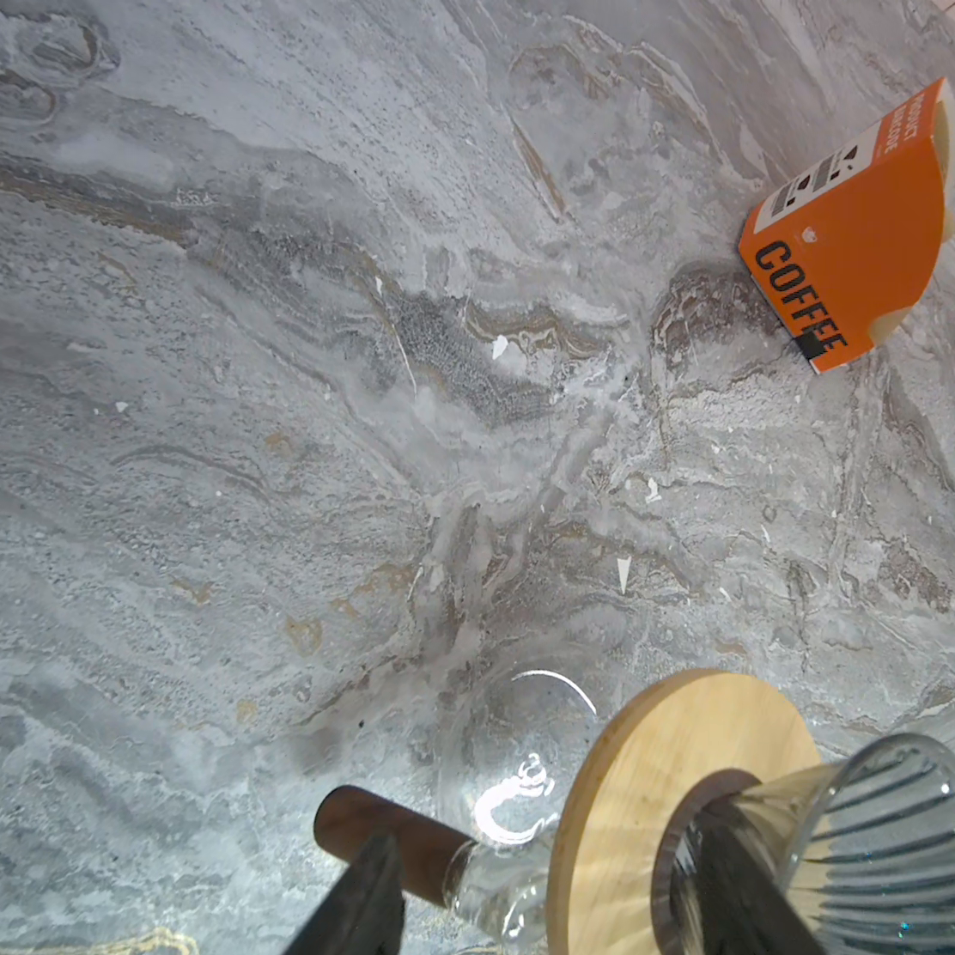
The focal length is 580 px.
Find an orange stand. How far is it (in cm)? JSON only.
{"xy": [847, 241], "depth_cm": 34.1}
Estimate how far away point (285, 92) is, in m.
0.242
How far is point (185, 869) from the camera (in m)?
0.214
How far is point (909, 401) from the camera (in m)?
0.498
